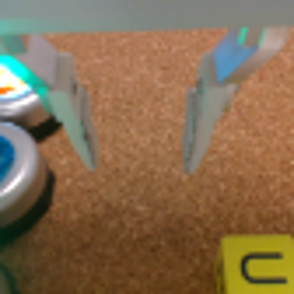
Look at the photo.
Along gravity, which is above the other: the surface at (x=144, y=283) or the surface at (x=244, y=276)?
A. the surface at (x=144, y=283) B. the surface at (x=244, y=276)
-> B
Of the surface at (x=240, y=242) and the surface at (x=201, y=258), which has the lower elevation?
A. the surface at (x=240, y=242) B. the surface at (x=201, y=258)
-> B
